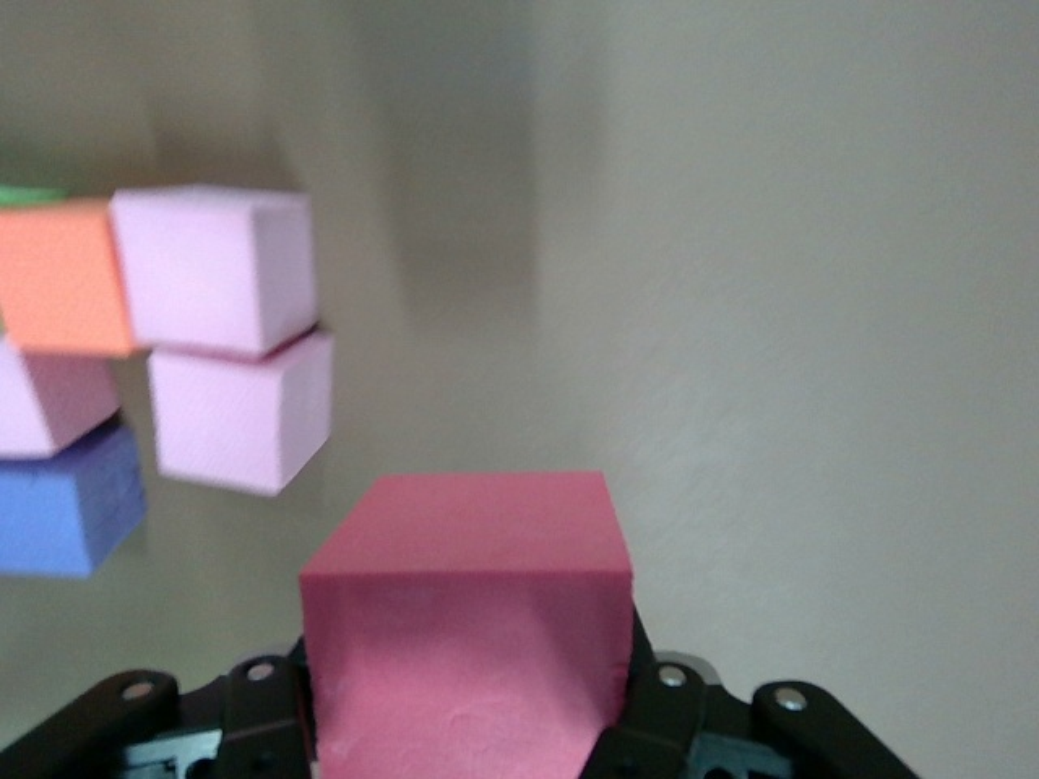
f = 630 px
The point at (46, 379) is 1.9 inches above the table.
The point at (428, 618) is 8.6 inches above the table.
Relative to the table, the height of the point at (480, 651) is 8.6 inches.
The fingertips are 7.0 inches off the table.
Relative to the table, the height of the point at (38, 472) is 2.3 inches.
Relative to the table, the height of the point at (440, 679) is 8.7 inches.
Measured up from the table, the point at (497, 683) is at 8.7 inches.
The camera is 12.0 inches above the table.
